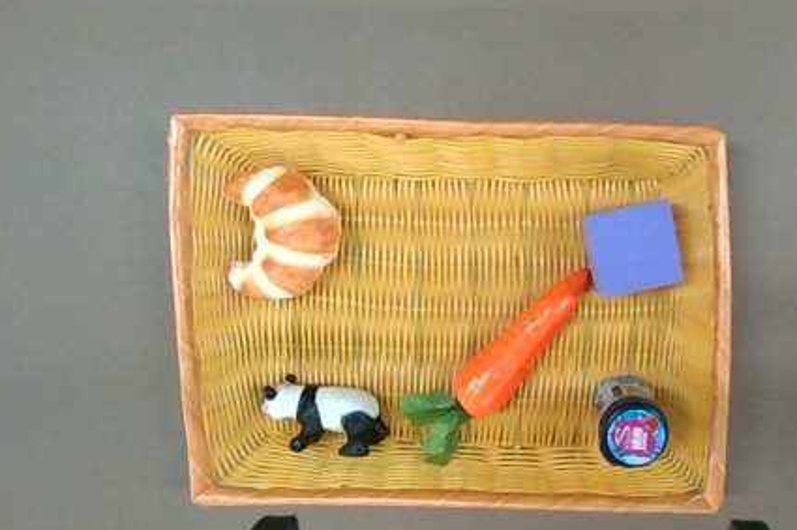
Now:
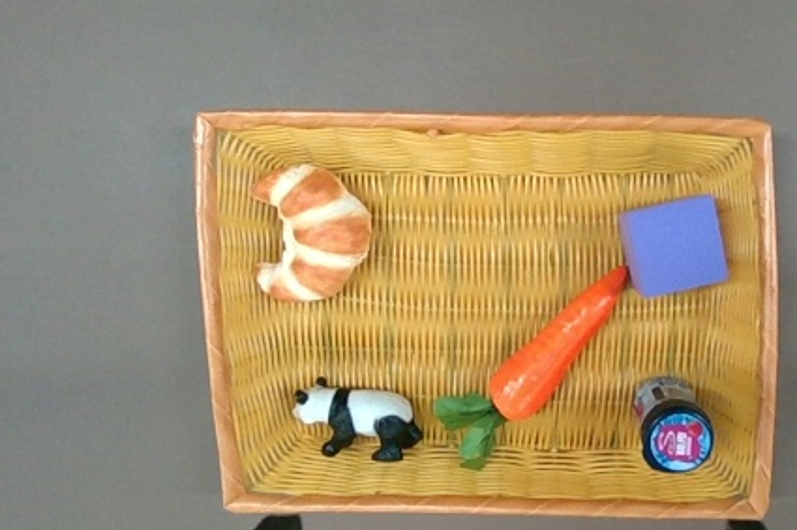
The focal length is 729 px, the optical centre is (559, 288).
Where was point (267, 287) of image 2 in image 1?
[238, 285]
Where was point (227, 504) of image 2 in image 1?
[195, 497]
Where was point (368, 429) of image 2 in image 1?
[335, 425]
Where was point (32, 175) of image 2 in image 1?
[8, 173]
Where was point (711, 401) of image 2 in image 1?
[669, 400]
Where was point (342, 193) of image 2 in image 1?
[312, 195]
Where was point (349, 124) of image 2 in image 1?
[320, 127]
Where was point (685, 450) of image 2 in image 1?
[641, 445]
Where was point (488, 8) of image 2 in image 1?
[457, 18]
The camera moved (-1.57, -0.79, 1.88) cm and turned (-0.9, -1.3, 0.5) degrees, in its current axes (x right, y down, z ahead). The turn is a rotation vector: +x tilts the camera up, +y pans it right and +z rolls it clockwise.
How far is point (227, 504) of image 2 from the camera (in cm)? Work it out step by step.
In image 1: (195, 497)
Lens distortion: small
With the camera's turn undone = (195, 497) rotated by (0.9, 1.3, -0.5) degrees = (219, 486)
Parallax in y = 486 - 504 = -18 px
Pixels from centre = 486 - 288 = 198 px
Depth = (focal length * move down - pixels from centre * move ahead) / parallax = (729 * (-0.79) - 198 * 1.88) / (-18) = (-575.91 - 372.24) / (-18) = -948.15 / (-18) = 52.7 cm
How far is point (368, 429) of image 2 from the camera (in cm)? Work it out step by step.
In image 1: (335, 425)
Lens distortion: small
With the camera's turn undone = (335, 425) rotated by (0.9, 1.3, -0.5) degrees = (355, 414)
Parallax in y = 414 - 429 = -15 px
Pixels from centre = 414 - 288 = 126 px
Depth = (focal length * move down - pixels from centre * move ahead) / parallax = (729 * (-0.79) - 126 * 1.88) / (-15) = (-575.91 - 236.88) / (-15) = -812.79 / (-15) = 54.2 cm
